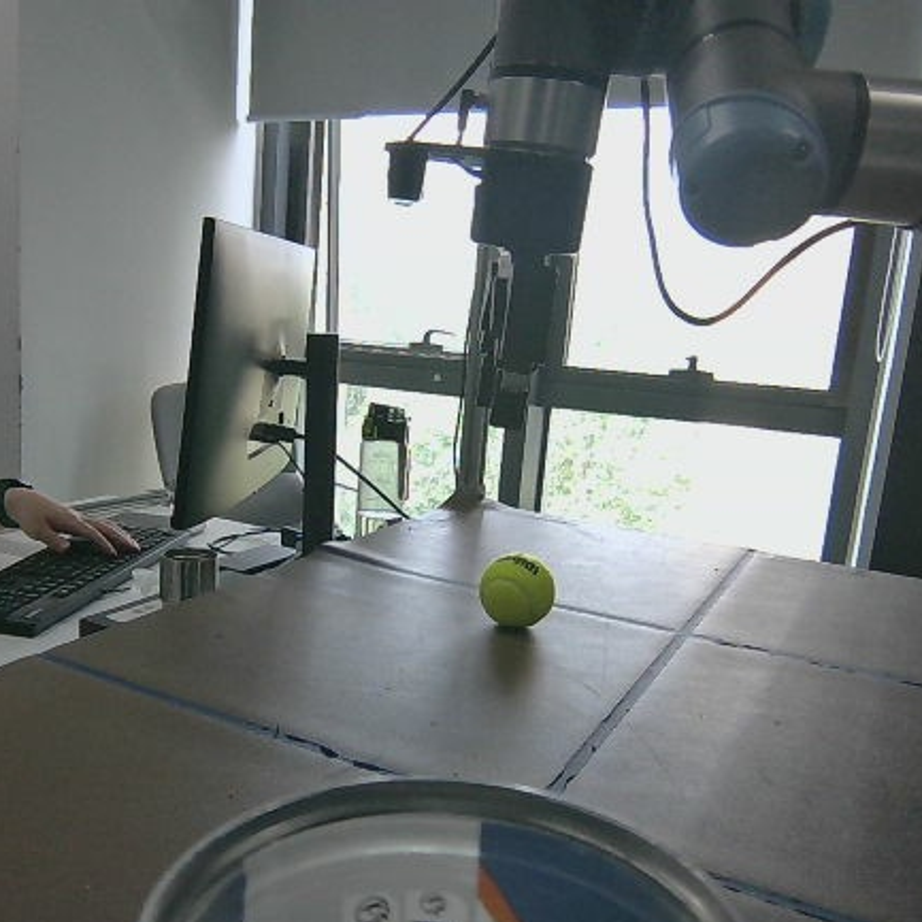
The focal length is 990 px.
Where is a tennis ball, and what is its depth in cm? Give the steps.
Pixel: (516, 584)
Opposite edges: (480, 590), (554, 590)
Apparent size = 554 - 480 = 74 px
Real size ≈ 6.4 cm
Depth = focal length × real size / apparent size = 990 × 6.4 / 74 = 85.6 cm
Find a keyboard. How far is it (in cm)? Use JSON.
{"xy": [47, 586], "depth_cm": 118.5}
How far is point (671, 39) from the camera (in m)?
0.591
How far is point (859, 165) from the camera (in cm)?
55.2
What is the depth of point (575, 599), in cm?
99.0
